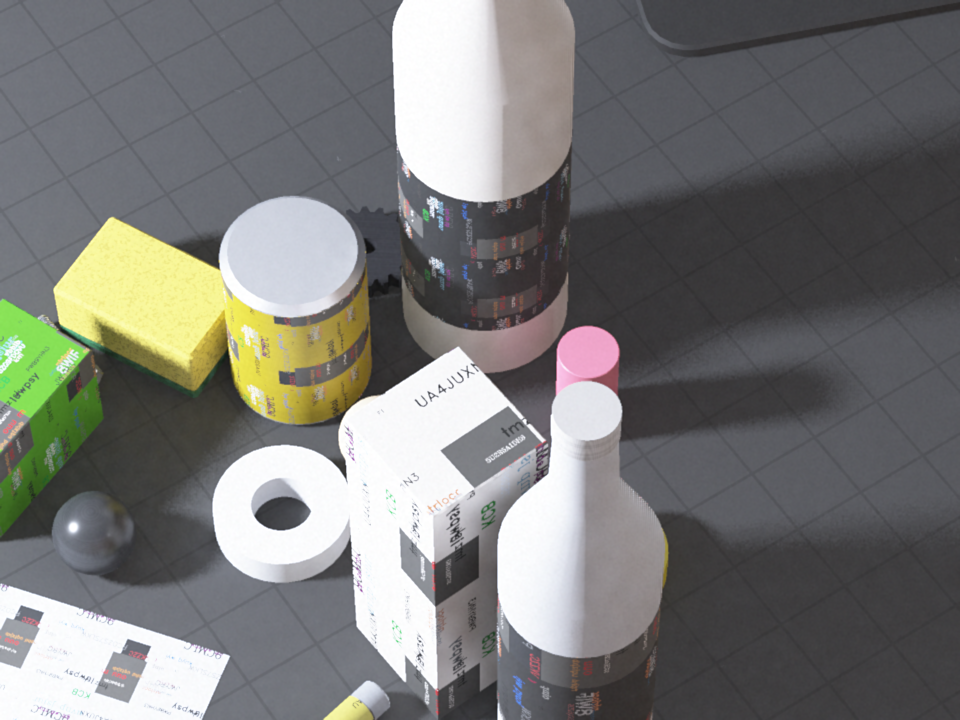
Length of the straight line joining the box at (x=436, y=523) and the can at (x=296, y=309)? Measure in feet. 0.7
What's the z-distance of the box at (x=436, y=523) from the camera? Measure in feet. 5.5
In this image, is the can at (x=296, y=309) narrower than 0.1 feet? no
Before I pick it up, is the ball at (x=94, y=533) wider than 0.076 feet? yes
